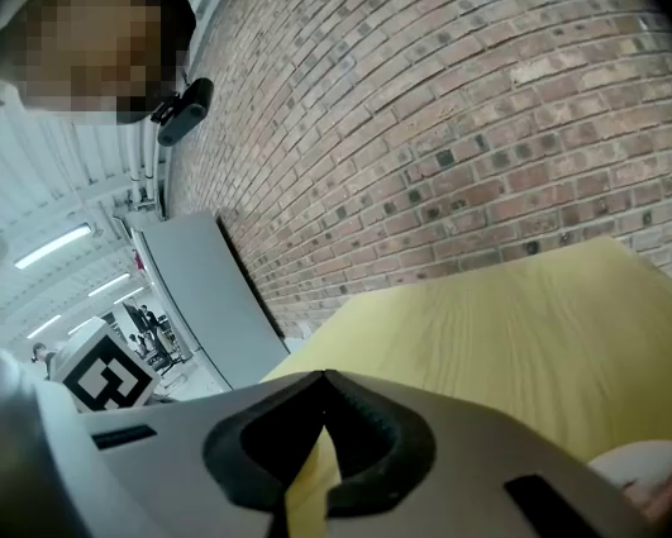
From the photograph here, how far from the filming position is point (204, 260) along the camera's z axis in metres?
1.11

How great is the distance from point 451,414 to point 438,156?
571 millimetres

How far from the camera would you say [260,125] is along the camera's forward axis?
0.71m

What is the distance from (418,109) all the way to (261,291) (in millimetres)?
1363

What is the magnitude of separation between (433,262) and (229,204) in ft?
3.99

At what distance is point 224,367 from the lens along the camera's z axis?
3.398 ft

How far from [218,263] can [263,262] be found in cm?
35.2

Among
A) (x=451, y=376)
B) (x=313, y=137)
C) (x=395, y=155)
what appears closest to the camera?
(x=451, y=376)

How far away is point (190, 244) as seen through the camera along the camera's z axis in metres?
1.06

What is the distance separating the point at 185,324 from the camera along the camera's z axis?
936 mm

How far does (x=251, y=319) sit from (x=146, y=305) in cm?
425.3

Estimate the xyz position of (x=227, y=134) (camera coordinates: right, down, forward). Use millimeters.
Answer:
(-597, -764, 856)

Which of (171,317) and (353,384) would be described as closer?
(353,384)

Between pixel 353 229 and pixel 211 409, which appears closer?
pixel 211 409

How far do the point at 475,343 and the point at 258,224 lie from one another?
107.9cm

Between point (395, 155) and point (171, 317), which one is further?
point (171, 317)

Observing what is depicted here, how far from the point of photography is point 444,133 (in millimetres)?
403

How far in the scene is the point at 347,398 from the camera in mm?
79

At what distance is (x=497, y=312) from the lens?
0.691 ft

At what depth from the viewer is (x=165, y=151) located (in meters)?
1.54

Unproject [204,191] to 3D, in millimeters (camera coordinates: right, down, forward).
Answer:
(-1040, -631, 1277)

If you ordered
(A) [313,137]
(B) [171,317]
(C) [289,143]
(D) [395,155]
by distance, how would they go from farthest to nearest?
(B) [171,317] → (C) [289,143] → (A) [313,137] → (D) [395,155]

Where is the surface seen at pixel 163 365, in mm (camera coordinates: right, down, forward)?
(-3896, 2167, 3074)
